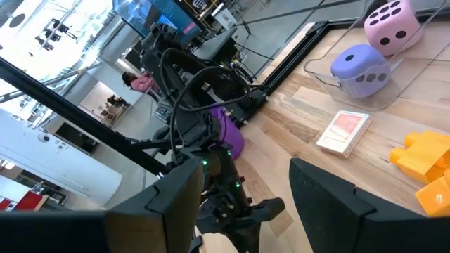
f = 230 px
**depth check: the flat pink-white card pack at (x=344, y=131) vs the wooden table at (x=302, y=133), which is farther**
The wooden table

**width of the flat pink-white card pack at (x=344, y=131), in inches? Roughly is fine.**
3 inches

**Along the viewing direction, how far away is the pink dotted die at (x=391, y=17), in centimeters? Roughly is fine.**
45 centimeters

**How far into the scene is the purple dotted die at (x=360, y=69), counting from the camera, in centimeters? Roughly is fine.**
43 centimeters

